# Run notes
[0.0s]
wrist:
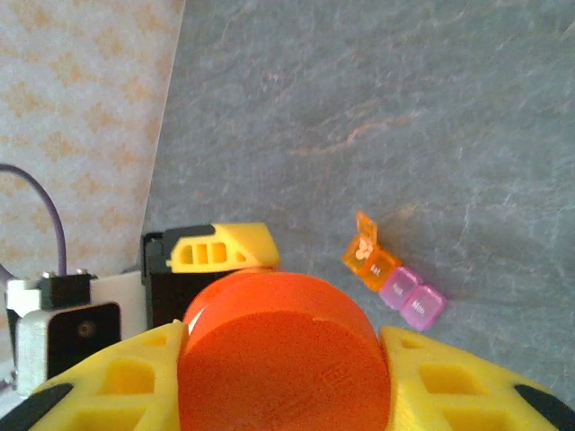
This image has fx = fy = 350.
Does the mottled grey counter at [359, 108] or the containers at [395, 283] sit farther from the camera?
The mottled grey counter
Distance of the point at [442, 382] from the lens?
68 millimeters
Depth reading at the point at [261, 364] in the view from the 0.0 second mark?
73 millimeters
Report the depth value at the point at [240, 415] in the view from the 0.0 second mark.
76 millimeters
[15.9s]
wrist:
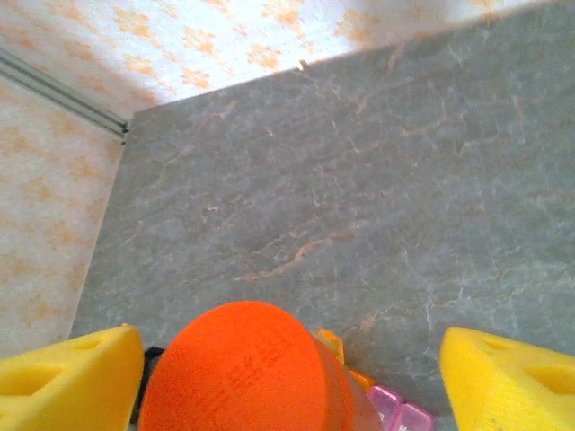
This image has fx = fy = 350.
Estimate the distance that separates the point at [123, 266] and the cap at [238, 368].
584 millimeters
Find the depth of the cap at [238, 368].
85 millimeters
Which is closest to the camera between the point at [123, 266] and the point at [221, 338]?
The point at [221, 338]
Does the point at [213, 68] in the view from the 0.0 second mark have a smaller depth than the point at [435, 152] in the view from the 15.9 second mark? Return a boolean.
False
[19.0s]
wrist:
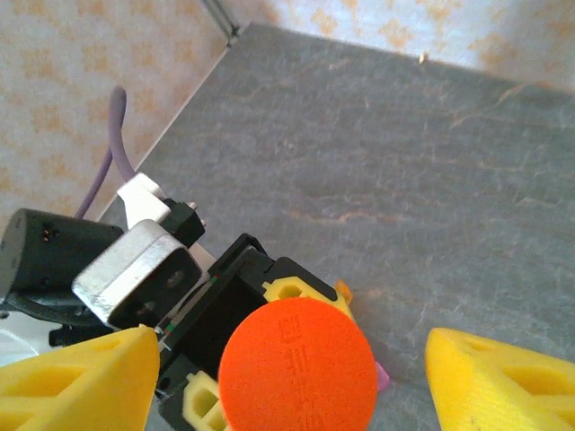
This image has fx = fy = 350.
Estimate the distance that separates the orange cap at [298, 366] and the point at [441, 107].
488 millimeters
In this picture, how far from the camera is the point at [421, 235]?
441 millimeters
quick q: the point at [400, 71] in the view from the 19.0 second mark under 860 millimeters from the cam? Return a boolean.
True
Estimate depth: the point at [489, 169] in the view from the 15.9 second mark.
343 millimeters
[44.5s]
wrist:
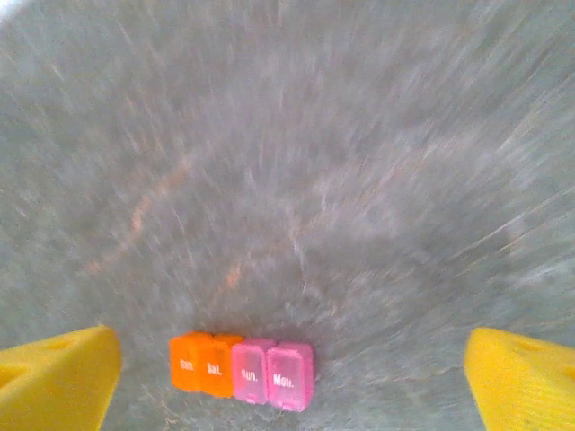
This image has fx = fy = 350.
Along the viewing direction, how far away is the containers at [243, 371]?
250 millimeters
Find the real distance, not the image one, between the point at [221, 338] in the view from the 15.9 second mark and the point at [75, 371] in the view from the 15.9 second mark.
34 millimeters
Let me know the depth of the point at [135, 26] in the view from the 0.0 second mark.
696 millimeters
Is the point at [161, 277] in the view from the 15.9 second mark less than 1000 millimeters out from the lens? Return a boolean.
True
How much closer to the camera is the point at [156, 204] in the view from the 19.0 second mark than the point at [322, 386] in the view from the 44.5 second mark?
82 millimeters
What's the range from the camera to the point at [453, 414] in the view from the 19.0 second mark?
79 millimeters
